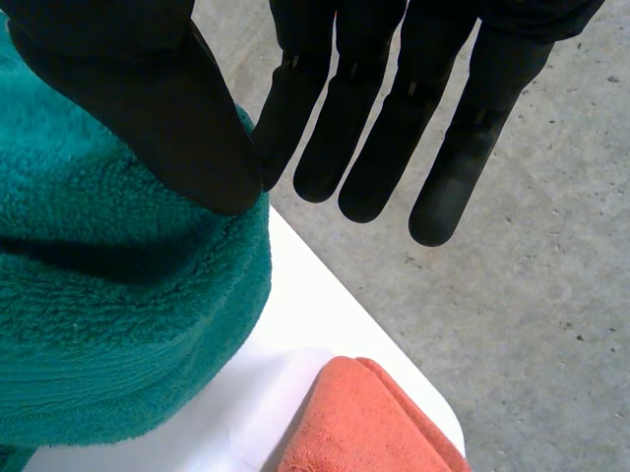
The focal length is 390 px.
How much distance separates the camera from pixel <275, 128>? It's about 13.0 centimeters away.
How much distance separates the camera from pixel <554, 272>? It's about 52.8 centimeters away.
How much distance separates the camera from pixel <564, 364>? It's about 54.5 centimeters away.
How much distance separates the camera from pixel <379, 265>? It's about 60.1 centimeters away.
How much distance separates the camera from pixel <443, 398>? It's about 60.0 centimeters away.
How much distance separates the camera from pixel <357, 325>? It's about 55.2 centimeters away.
